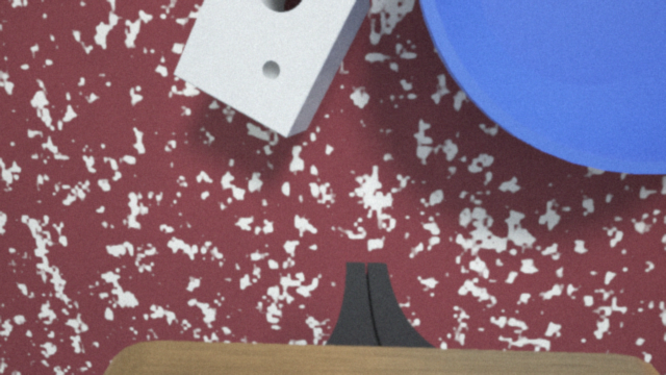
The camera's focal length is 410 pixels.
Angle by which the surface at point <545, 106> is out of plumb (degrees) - 42 deg
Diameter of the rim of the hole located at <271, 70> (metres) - 0.009 metres
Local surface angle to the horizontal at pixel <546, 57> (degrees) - 0 deg
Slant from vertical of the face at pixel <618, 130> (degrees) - 33 deg
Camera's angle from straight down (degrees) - 14 deg
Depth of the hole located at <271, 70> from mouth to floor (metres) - 0.007 metres
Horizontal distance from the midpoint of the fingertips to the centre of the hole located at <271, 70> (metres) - 0.089 metres
